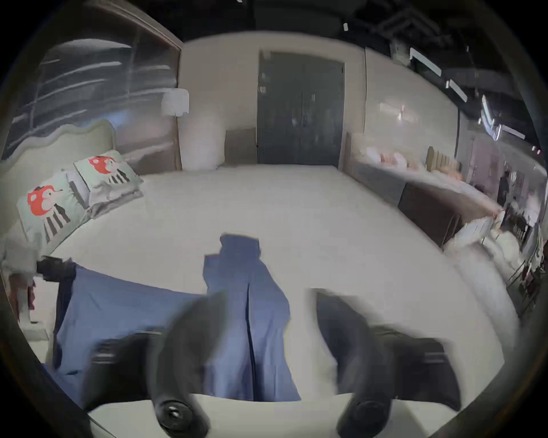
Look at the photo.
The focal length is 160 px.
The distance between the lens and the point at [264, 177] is 86cm.
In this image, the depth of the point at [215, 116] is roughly 214cm.
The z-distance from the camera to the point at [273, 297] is 24cm.
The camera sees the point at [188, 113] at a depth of 204cm.
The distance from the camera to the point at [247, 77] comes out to 188cm.
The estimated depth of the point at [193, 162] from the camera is 240cm.
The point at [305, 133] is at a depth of 240cm.
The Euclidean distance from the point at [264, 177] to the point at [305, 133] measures 202cm.
